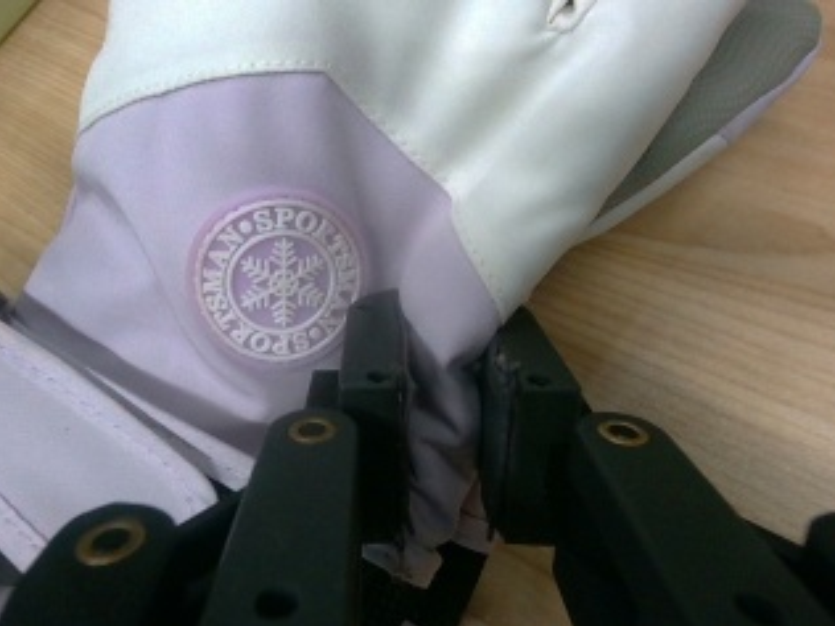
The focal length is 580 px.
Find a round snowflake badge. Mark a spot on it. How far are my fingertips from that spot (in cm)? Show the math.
Where the fingertips would meet: at (422, 350), depth ≈ 11.2 cm
Round snowflake badge: at (273, 268), depth ≈ 8.5 cm
Forward = object depth − fingertip depth = 8.5 − 11.2 = -2.7 cm
Right of the fingertips ≈ -2.4 cm
Down from the fingertips ≈ -1.4 cm
Distance = √(forward² + right² + down²) = √((-2.7)² + (-2.4)² + (-1.4)²) = 3.9 cm
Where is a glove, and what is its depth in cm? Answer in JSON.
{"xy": [342, 151], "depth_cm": 8.4}
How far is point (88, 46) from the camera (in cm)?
23.7
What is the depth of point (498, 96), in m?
0.08
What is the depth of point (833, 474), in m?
0.11
